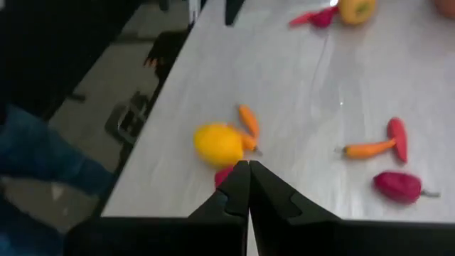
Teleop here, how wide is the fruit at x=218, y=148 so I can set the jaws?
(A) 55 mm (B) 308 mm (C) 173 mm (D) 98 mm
(A)
